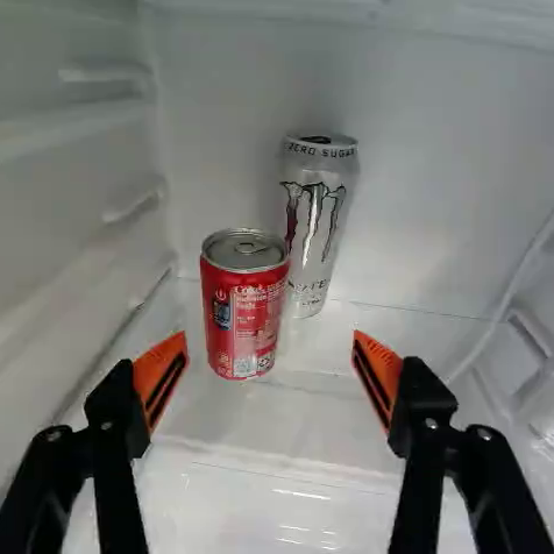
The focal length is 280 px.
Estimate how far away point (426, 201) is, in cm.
25.1
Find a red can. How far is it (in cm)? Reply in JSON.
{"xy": [246, 304], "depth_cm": 16.4}
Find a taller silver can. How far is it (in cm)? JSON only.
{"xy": [314, 222], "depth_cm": 20.4}
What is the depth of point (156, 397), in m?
0.142
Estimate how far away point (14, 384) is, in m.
0.149
